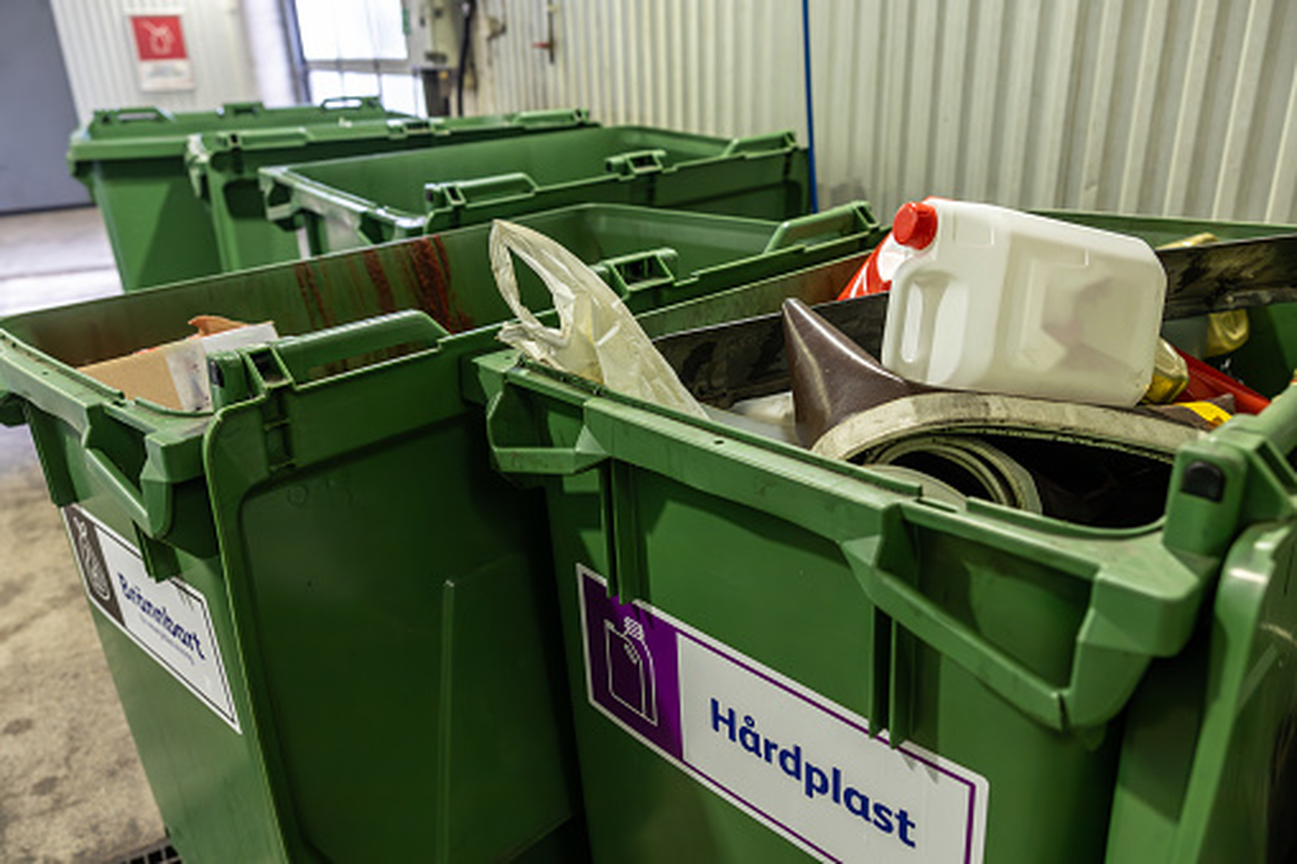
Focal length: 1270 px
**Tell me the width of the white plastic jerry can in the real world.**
0.18m

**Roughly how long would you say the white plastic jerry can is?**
0.28m

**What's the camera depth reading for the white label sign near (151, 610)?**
1.64m

